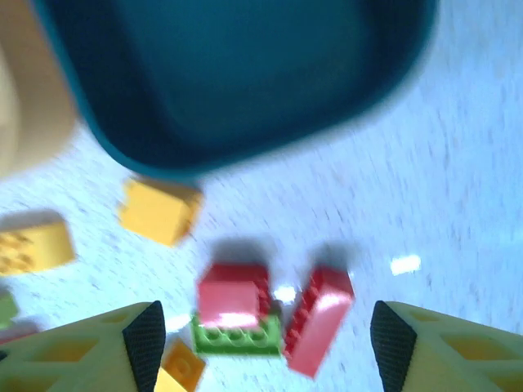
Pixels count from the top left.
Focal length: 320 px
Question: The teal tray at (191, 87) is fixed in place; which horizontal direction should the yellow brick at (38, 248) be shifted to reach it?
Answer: right

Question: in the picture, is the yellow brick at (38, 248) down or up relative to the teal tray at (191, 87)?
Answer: down

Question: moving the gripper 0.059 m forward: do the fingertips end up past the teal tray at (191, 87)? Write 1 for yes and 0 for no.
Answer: 0

